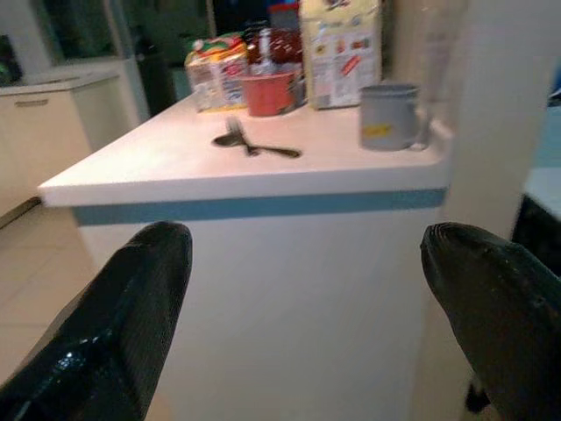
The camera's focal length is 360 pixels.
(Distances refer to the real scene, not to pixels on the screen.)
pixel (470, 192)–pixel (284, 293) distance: 30.3 centimetres
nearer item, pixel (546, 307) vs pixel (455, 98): pixel (546, 307)
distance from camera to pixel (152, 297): 7.1 centimetres
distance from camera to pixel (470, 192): 44.5 centimetres
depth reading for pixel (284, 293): 56.3 centimetres
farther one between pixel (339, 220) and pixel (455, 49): pixel (339, 220)
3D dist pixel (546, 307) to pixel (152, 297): 7.1 centimetres
